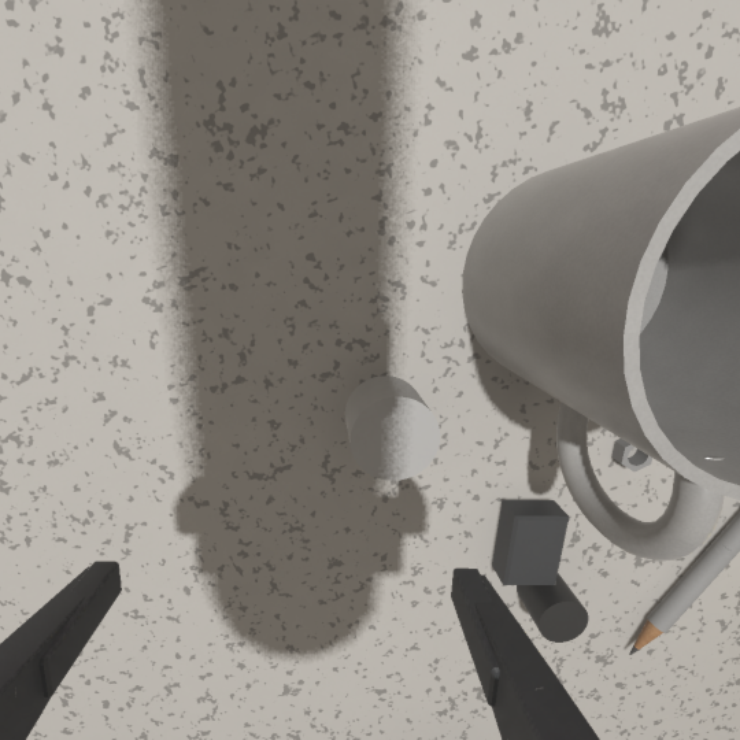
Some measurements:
If the hand keeps moving straight where it points, how far until the fingertips are level with the mug at <700, 311>? A rough figure will do. Answer: ~7 centimeters
If the hand keeps moving straight where it points, how far until the fingertips are level with the nut at <632, 461>? A rough figure will do. Answer: ~9 centimeters
If the hand keeps moving straight where it points, how far until the fingertips are level with the block at <529, 541>? A rough figure will do. Answer: ~8 centimeters
If the hand keeps moving straight where it points, how far until the fingertips are level with the cylinder at <391, 429>? A rough figure will do. Answer: ~6 centimeters
If the hand keeps moving straight where it points, how far until the fingertips are level with the cap at <554, 610>? A rough figure will do. Answer: ~7 centimeters
If the hand keeps moving straight where it points, how far until the fingertips are level with the pen at <705, 570>? A rough figure will do. Answer: ~9 centimeters
Would you say the point at <40, 93> is less than 12 centimeters from the gripper's fingertips? Answer yes or no. Answer: no
